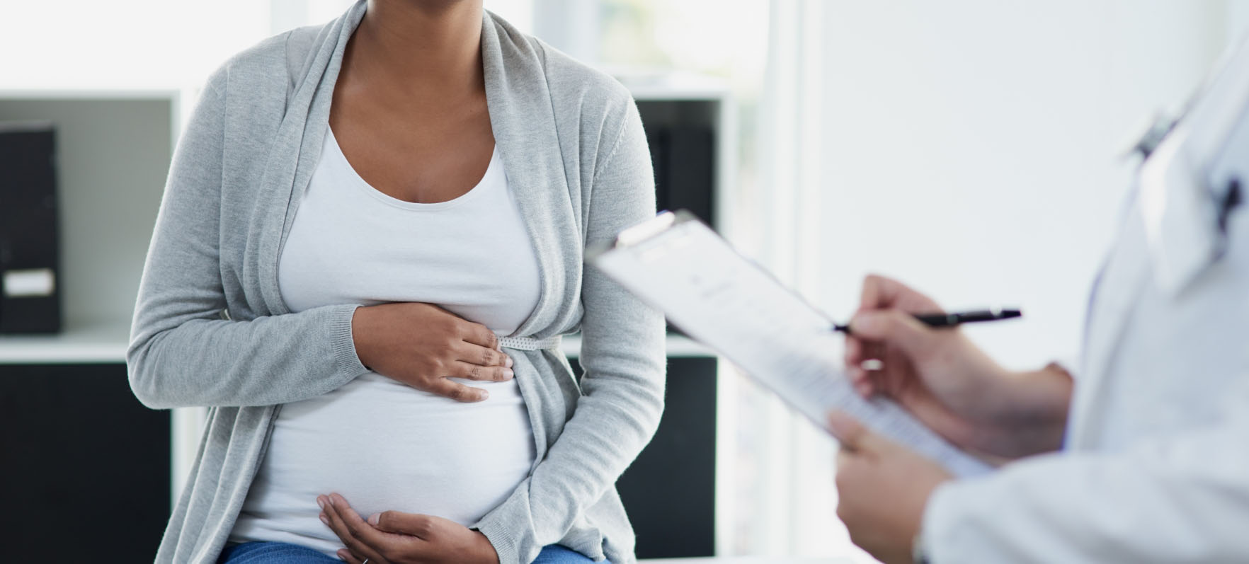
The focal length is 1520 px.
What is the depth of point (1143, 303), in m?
0.927
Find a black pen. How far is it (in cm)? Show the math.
Position in the image: (953, 318)
Endpoints: (833, 328), (1021, 313)
Size in pixels = sqrt((1021 - 833)^2 + (328 - 313)^2) = 189 px
Physical size ≈ 13.1 cm
Distance from the camera = focal length * physical size / size in pixels = 1520 * 13.1 / 189 = 105.4 cm
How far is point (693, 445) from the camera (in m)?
1.910
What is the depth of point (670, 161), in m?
1.840
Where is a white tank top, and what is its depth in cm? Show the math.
Position in the image: (380, 408)
Endpoints: (331, 554), (496, 150)
Size in pixels = sqrt((496 - 331)^2 + (554 - 150)^2) = 436 px
Physical size ≈ 37.2 cm
Distance from the camera = focal length * physical size / size in pixels = 1520 * 37.2 / 436 = 129.7 cm
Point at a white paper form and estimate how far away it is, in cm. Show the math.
Position in the image: (761, 332)
Endpoints: (629, 242), (971, 474)
Size in pixels = sqrt((971 - 629)^2 + (474 - 242)^2) = 413 px
Physical size ≈ 28.0 cm
Distance from the camera = focal length * physical size / size in pixels = 1520 * 28.0 / 413 = 103.1 cm
